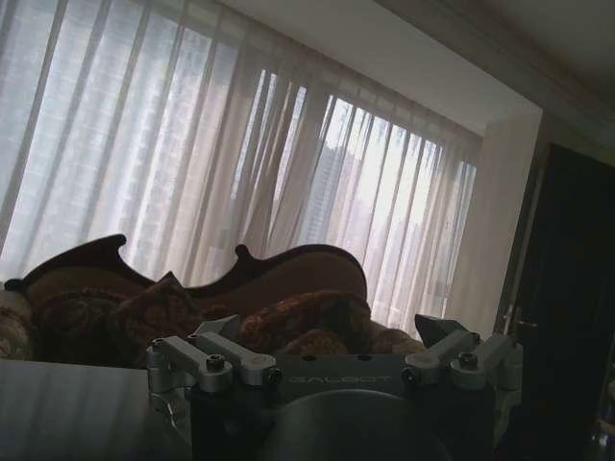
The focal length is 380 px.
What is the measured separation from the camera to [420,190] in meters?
3.13

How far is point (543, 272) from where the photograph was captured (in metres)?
2.23

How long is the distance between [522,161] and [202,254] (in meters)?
2.10

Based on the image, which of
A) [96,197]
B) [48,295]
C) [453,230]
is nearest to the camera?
[48,295]

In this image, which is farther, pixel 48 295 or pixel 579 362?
pixel 579 362

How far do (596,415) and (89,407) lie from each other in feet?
9.88

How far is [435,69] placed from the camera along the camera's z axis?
2195 millimetres

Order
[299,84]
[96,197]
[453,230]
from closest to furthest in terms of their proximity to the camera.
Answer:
[96,197], [299,84], [453,230]

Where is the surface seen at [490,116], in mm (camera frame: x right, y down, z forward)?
(1267, -827, 2632)

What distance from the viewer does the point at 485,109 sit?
253.1 cm

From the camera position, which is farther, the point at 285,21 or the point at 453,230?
the point at 453,230

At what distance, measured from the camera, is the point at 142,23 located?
210.8 cm

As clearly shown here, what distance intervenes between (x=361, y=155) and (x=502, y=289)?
1.34m

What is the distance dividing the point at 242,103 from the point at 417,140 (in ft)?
4.82

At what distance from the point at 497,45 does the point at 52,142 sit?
96.46 inches

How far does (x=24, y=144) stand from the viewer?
1.91 meters

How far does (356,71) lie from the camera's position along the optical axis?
277.1 cm

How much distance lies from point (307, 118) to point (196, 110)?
0.76 meters

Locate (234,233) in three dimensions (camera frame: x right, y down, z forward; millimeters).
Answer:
(-478, -7, 2447)

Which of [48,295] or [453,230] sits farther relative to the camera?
[453,230]

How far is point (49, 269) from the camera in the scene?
149.1 centimetres

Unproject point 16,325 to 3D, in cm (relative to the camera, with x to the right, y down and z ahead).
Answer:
(-91.2, 28.2, 117.3)

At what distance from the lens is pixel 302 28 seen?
7.103 ft
